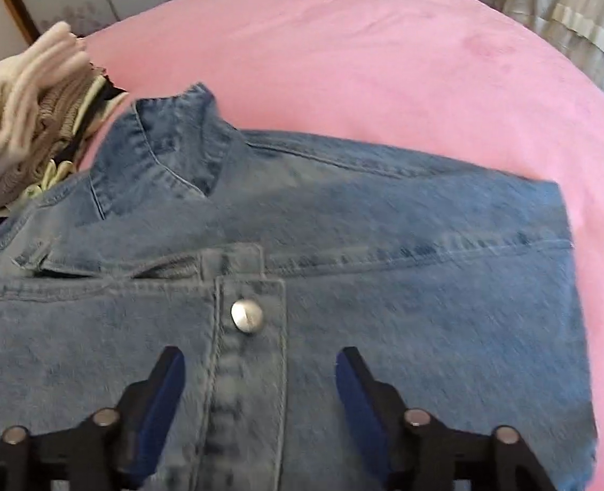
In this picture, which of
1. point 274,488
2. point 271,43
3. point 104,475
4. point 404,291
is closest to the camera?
point 104,475

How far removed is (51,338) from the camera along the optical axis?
175 mm

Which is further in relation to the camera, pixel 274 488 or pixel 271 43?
pixel 271 43

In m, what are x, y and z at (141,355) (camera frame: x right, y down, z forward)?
(-0.092, 0.063, 0.165)

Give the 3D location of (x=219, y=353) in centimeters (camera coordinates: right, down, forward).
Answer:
(-4.3, 5.7, 16.2)

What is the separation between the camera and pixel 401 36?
382 millimetres

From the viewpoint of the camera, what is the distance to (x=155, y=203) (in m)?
0.232

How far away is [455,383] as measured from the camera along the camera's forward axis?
0.135 metres

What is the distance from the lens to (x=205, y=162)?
24.5 centimetres

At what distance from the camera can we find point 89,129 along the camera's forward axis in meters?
0.356

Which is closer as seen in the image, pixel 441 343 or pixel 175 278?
pixel 441 343

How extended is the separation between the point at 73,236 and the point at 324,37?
409mm

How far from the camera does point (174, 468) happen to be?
12.4 cm

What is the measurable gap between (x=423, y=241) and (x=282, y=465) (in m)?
0.144

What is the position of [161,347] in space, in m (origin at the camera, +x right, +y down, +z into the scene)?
(-0.079, 0.058, 0.167)

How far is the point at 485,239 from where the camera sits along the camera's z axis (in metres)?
0.176

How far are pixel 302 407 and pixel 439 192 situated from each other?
15.7 centimetres

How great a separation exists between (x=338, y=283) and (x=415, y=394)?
7.3 centimetres

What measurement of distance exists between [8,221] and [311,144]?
13.14 inches

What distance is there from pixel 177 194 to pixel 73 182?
0.470 ft

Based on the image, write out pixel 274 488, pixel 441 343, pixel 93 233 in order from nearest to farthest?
pixel 274 488
pixel 441 343
pixel 93 233

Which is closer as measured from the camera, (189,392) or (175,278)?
(189,392)

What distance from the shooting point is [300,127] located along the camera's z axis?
27.1cm
